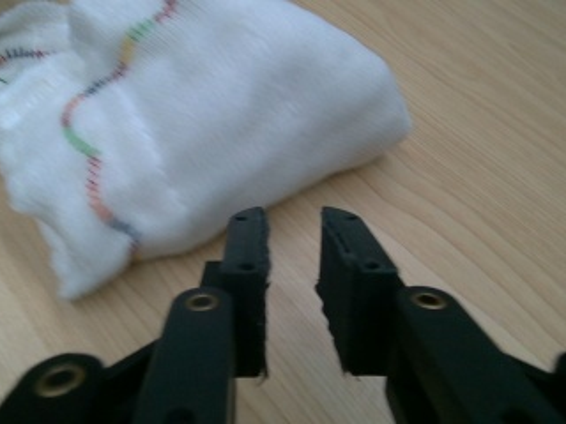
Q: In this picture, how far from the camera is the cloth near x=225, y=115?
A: 13.7 cm, roughly.
